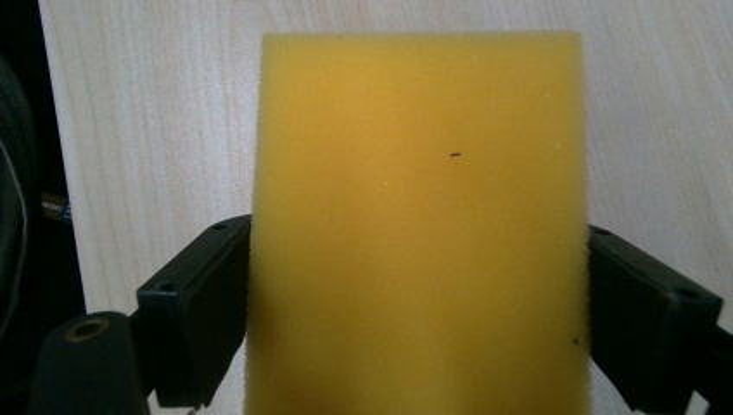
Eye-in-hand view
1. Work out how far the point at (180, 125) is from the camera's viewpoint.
4.6 inches
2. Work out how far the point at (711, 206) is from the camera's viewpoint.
4.2 inches
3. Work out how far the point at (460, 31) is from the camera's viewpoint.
4.5 inches
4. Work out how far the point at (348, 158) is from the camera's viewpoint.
2.9 inches
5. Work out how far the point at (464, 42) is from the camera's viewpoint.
3.0 inches
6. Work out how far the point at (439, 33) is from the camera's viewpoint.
4.5 inches
